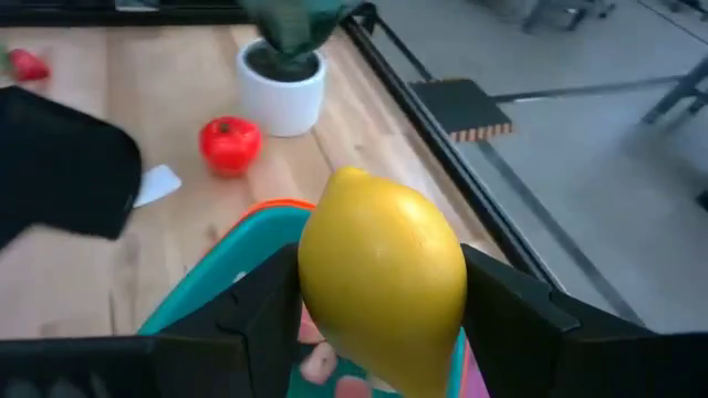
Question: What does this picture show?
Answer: It shows a gripper's view of a yellow, lemon-like object held over a teal container on a wooden table.

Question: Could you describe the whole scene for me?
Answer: A dark gripper holds a yellow, lemon-like object above a teal container with a few pinkish items in it, on a light wooden table. Also on the table are a shiny red tomato-like object, a white pot with something green in it and a black object at the left. Beyond the table's dark edge is a grey floor.

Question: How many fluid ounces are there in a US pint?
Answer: 16 fluid ounces

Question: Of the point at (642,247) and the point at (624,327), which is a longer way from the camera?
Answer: The point at (642,247).

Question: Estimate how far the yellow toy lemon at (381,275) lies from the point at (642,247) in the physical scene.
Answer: 2.098 metres.

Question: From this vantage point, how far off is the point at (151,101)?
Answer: 0.416 metres.

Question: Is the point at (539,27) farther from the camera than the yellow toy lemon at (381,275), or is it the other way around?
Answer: The point at (539,27).

